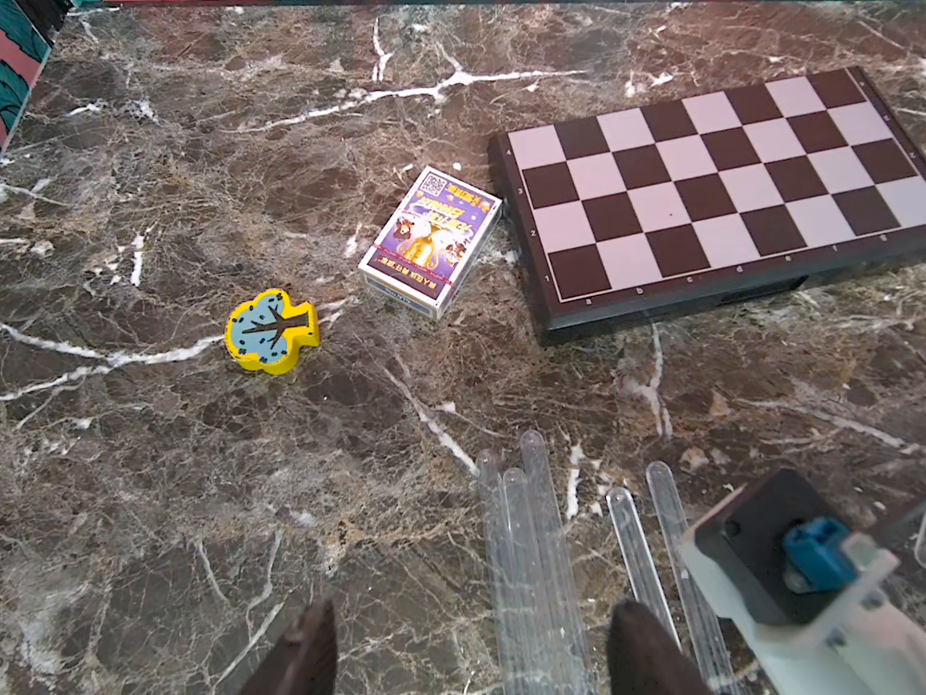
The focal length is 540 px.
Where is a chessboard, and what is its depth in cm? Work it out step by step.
Pixel: (763, 189)
Endpoints: (520, 236), (922, 157)
Size in pixels = sqrt((922 - 520)**2 + (236 - 157)**2) = 410 px
Physical size ~ 27.7 cm
Distance from the camera = focal length * physical size / size in pixels = 540 * 27.7 / 410 = 36.5 cm
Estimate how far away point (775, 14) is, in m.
0.466
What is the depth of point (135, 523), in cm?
30.2
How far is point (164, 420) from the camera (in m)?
0.326
